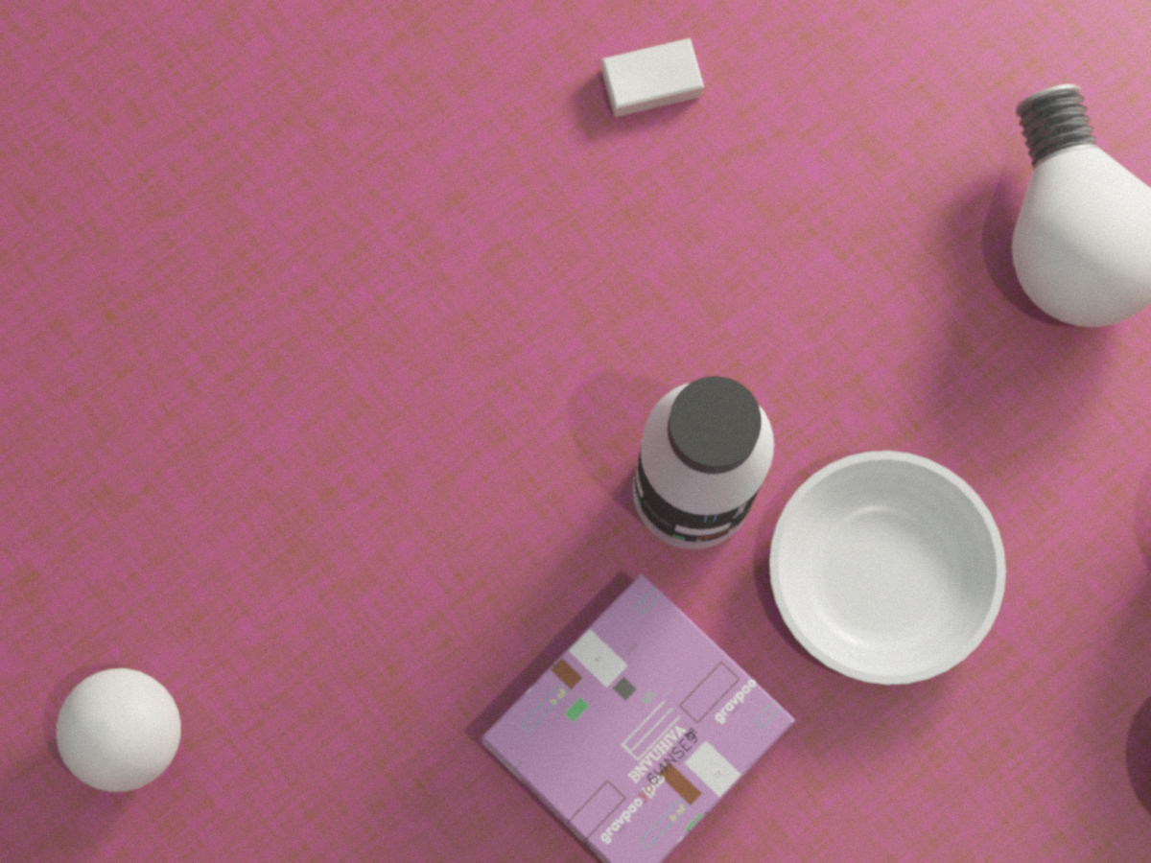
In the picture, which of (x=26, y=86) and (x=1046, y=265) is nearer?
(x=1046, y=265)

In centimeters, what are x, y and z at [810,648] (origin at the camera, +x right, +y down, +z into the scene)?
(8.4, 7.8, 83.7)

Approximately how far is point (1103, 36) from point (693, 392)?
26.6 centimetres

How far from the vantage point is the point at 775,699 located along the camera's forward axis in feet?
2.794

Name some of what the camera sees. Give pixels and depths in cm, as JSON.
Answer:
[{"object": "bowl", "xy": [887, 567], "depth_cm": 85.9}, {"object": "box", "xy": [637, 729], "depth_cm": 82.4}]

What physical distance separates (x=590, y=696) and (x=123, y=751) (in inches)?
6.40

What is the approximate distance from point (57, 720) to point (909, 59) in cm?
40.6

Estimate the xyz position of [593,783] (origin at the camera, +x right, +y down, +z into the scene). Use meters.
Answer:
(0.006, 0.123, 0.819)

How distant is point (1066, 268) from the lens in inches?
32.99

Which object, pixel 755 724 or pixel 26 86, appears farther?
pixel 26 86

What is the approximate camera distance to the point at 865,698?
85.2cm

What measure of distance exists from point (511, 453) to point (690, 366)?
2.93 inches

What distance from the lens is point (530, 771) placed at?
82.0cm

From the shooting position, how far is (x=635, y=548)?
863 millimetres

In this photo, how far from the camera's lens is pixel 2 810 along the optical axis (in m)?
0.839

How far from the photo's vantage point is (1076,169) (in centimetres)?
84.9

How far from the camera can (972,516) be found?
0.853 m

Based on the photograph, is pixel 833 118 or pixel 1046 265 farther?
pixel 833 118
